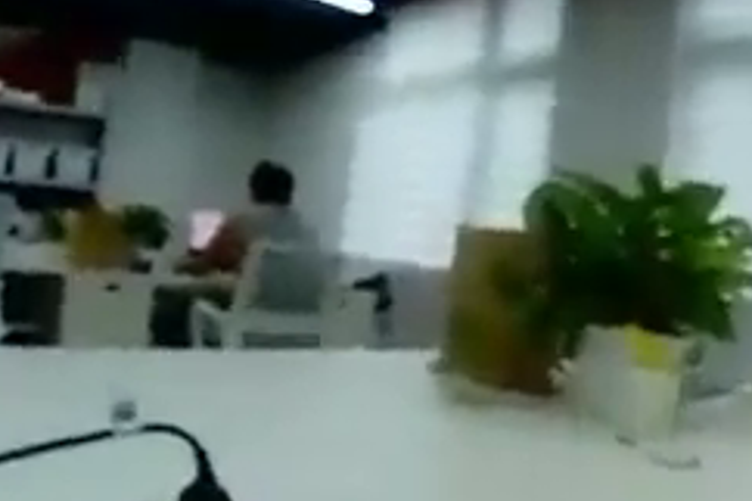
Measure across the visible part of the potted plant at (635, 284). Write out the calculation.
Physical size ≈ 33.0 cm
Endpoints: (530, 197), (700, 337)
Size in the image = √((700 − 530)² + (337 − 197)²) = 220 px
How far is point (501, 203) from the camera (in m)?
3.29
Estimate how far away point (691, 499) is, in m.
0.57
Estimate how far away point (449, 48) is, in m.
3.64
